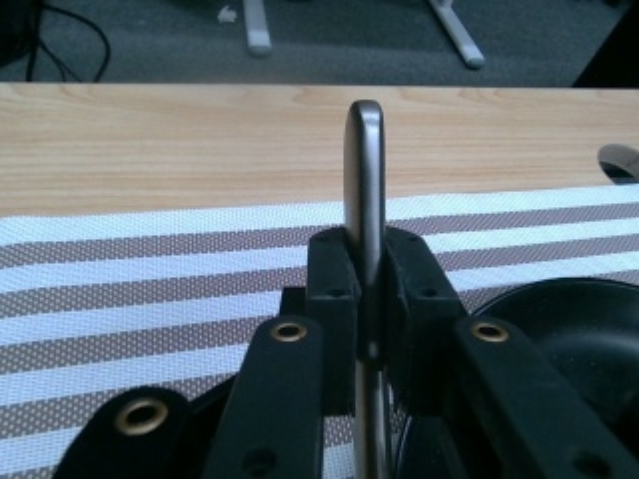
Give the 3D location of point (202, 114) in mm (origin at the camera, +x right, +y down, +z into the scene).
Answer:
(-67, -72, 249)

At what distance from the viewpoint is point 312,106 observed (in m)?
0.269

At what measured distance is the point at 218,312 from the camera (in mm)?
184

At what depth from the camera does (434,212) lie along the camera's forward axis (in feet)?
0.779

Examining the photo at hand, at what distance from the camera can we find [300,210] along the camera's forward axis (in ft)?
0.730

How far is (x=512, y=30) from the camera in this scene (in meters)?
1.684

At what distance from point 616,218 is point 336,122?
0.179m

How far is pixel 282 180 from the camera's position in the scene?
23.2 centimetres

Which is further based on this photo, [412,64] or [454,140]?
[412,64]

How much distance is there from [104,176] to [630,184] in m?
0.316

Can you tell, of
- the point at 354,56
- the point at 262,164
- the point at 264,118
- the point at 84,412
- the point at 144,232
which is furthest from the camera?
the point at 354,56

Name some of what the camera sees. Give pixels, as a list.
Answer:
- slim brushed-metal utensil handle (366, 190)

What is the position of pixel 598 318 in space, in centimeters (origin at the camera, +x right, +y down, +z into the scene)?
(12.4, 3.5, 19.2)

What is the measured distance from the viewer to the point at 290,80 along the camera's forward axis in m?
1.258

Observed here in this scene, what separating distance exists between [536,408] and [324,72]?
135.7 centimetres

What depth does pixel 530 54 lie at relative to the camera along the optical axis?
159.9cm

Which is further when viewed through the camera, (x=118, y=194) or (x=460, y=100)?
(x=460, y=100)

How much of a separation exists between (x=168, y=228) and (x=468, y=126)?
20.0cm
